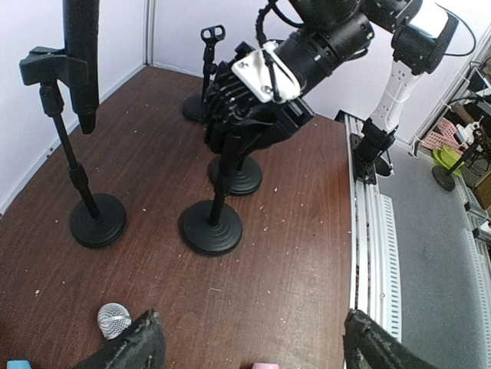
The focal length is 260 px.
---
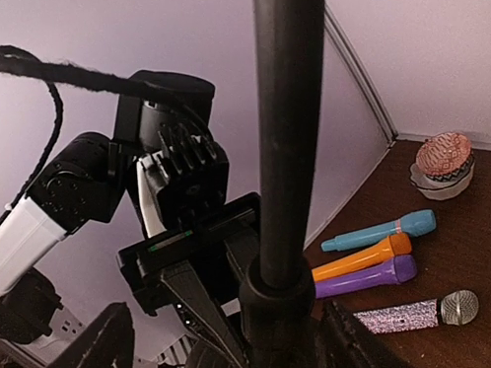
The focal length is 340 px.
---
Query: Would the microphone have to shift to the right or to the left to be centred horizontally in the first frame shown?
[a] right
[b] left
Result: a
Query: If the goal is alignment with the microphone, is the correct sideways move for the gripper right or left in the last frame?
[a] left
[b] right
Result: b
